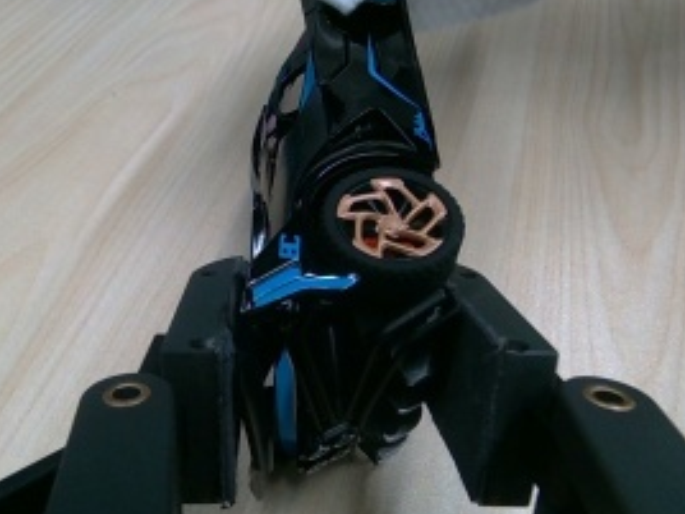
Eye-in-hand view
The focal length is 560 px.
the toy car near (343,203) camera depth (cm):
8.0
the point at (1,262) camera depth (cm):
15.4
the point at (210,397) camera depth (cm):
7.1
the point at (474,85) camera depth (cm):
21.9
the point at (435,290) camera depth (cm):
8.1
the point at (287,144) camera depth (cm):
10.5
